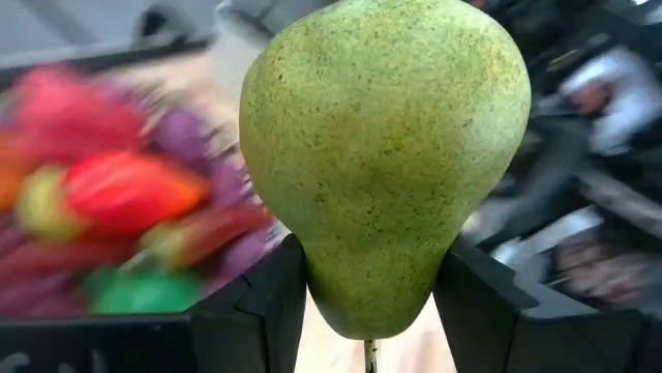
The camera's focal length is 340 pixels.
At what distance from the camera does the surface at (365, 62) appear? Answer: 6.8 cm.
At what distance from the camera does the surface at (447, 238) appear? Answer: 8.6 cm.
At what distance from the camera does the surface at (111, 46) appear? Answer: 48.8 cm.
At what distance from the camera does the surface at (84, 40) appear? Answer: 46.6 cm.
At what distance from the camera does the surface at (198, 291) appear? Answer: 25.4 cm.
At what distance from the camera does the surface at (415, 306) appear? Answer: 9.5 cm.
